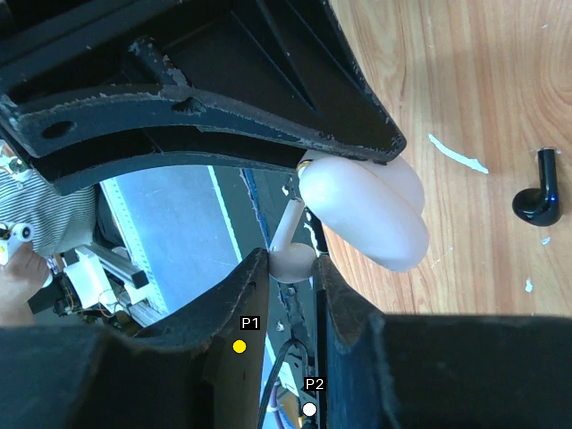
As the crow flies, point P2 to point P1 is 367 millimeters.
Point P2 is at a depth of 398 millimeters.
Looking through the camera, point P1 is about 77 millimeters away.
